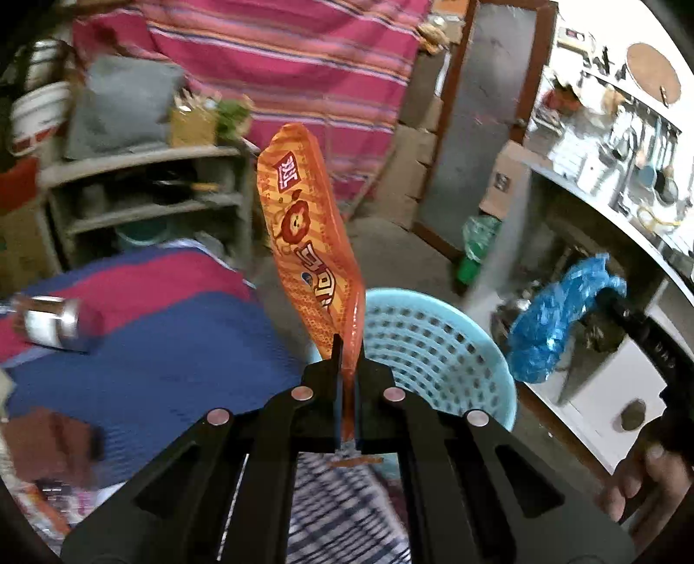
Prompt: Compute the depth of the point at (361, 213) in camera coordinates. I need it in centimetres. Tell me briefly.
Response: Roughly 177.3 cm.

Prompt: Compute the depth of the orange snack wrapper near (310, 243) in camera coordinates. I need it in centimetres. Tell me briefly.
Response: Roughly 12.2 cm.

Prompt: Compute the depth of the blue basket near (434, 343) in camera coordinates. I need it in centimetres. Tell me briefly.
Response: Roughly 39.0 cm.

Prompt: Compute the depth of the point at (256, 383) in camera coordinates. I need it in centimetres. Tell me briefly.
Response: Roughly 22.5 cm.

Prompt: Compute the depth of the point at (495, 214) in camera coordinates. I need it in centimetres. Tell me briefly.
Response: Roughly 125.0 cm.

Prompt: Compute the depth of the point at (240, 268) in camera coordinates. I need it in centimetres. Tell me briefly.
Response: Roughly 106.6 cm.

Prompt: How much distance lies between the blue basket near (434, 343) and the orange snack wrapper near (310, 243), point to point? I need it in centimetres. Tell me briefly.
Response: Just about 32.9 cm.

